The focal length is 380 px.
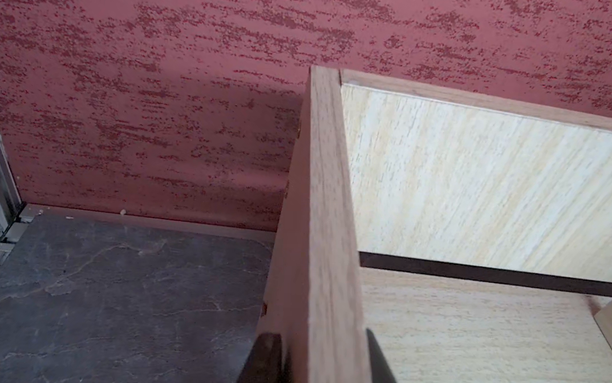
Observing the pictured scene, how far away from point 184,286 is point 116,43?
0.869 feet

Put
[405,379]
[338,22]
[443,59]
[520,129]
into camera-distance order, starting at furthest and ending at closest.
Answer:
[443,59], [338,22], [405,379], [520,129]

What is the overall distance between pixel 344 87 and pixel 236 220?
45.1 cm

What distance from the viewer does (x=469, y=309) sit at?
0.22 metres

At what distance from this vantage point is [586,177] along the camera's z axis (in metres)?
0.16

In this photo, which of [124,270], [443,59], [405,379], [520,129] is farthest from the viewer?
[124,270]

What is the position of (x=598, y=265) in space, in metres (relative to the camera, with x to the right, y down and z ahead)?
(0.152, 0.035, 0.202)

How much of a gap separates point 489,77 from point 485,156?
0.30 m

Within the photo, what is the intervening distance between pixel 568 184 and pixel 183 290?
1.353 feet

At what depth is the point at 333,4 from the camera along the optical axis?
350mm

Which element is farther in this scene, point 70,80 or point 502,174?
point 70,80

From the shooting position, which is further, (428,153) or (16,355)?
(16,355)

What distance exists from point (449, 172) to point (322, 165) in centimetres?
8.1

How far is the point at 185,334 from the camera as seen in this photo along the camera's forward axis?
1.443 feet

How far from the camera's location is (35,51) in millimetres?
386

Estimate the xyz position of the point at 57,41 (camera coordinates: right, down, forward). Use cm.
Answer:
(-25.2, -14.3, 37.9)

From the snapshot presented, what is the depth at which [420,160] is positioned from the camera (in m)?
0.16

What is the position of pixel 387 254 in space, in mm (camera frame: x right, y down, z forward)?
(45, 31, 217)

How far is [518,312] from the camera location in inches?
8.80

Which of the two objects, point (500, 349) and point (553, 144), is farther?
point (500, 349)

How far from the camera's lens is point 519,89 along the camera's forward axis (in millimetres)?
417

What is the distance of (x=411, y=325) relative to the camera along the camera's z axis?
0.21 meters

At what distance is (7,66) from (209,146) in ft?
0.73
